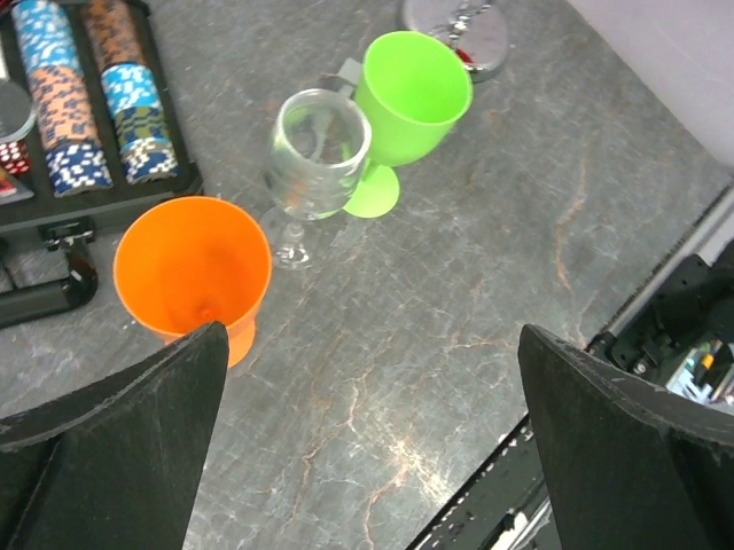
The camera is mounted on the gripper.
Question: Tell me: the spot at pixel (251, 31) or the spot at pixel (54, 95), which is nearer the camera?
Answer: the spot at pixel (54, 95)

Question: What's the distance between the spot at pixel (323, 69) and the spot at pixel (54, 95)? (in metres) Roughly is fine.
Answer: 0.27 meters

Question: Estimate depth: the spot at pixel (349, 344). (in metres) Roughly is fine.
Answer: 0.46 meters

